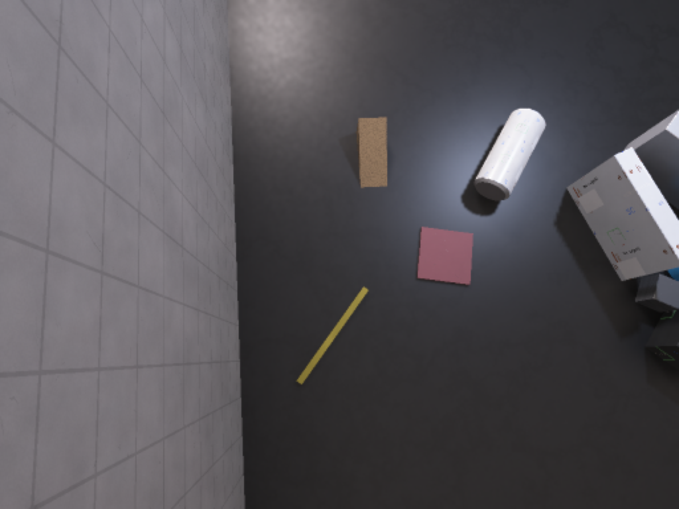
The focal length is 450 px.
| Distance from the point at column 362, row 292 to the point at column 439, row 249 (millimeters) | 128 millimeters |
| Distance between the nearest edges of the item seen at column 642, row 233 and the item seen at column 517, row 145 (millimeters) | 75 millimeters |
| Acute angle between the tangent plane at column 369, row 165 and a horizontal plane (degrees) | 24° |
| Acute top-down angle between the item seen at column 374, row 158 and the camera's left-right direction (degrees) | 86° |
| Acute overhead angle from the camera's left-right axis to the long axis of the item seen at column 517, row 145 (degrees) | 60° |
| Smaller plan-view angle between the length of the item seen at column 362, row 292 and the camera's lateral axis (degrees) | 54° |
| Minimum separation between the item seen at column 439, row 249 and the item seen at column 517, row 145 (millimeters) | 60 millimeters |
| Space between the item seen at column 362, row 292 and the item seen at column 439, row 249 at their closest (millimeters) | 72 millimeters |
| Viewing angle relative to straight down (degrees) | 13° |
